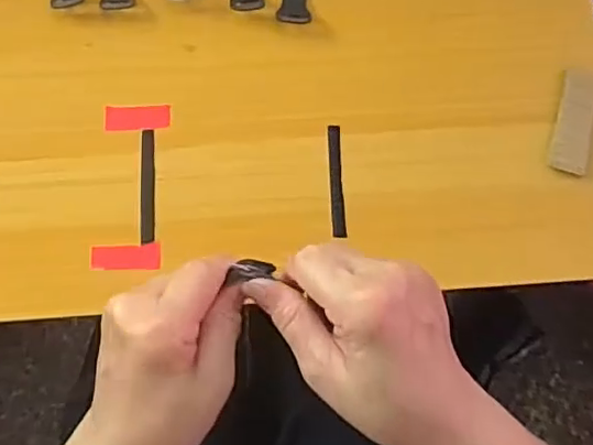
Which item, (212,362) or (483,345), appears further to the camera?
(483,345)

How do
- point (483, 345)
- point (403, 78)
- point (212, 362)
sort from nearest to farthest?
1. point (212, 362)
2. point (403, 78)
3. point (483, 345)

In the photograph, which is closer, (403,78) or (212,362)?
(212,362)

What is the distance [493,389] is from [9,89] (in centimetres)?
82.6

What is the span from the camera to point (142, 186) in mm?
457

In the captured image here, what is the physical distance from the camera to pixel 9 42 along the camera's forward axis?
450 mm

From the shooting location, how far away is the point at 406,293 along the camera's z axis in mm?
320

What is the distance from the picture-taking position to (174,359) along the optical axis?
1.018 ft

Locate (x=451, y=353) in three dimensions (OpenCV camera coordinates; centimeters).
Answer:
(7.7, 6.3, 33.8)

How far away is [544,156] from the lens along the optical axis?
1.634 feet

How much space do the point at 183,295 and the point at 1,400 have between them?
0.772m

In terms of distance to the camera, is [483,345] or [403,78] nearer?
[403,78]

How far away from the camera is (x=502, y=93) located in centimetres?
49.8

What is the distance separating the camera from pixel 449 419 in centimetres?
32.5

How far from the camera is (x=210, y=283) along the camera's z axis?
0.331m

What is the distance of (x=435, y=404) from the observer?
0.321 metres

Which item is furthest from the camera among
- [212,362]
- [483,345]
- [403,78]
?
[483,345]

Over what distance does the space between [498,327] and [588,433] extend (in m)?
0.241

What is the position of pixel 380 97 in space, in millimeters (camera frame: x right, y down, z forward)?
(64, -99, 490)

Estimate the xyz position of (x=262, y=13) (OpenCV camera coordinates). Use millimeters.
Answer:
(-28, -166, 480)

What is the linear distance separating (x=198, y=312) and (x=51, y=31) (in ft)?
0.896

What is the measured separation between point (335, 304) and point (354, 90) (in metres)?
0.226

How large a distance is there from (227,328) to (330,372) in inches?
2.31
